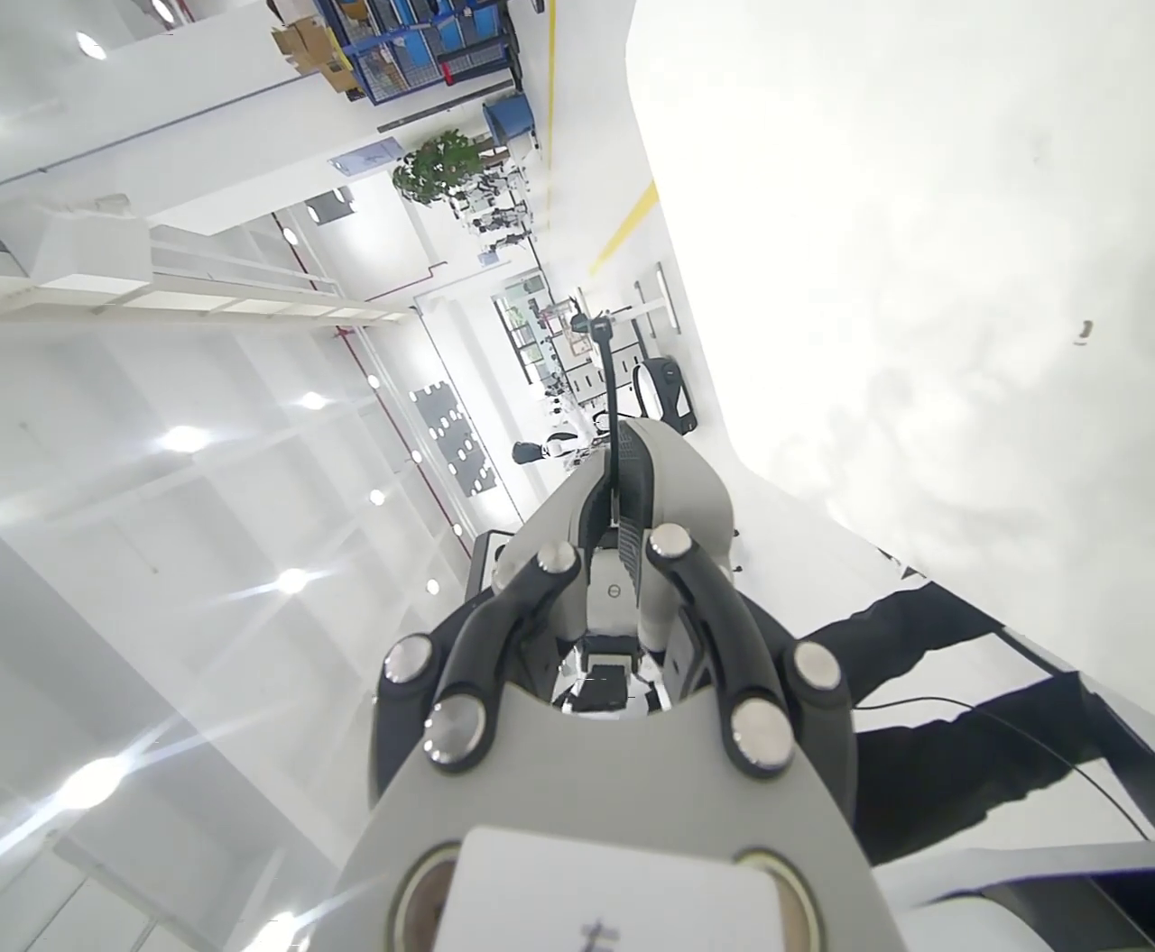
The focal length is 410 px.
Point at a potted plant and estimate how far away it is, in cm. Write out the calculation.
Position in the image: (447, 160)
Edges: (400, 192), (473, 143)
Size in pixels = sqrt((473 - 400)^2 + (192 - 143)^2) = 88 px
Real size ≈ 102.8 cm
Distance from the camera = focal length * real size / size in pixels = 410 * 102.8 / 88 = 479.0 cm
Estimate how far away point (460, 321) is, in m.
6.416
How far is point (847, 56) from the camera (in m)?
0.230
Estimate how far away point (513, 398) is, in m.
6.613
